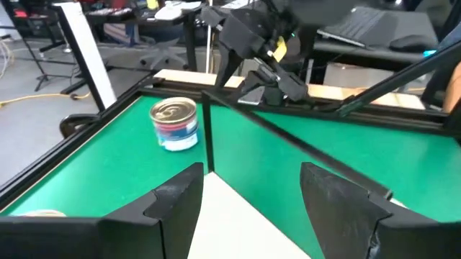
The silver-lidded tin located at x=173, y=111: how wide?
3.0 inches
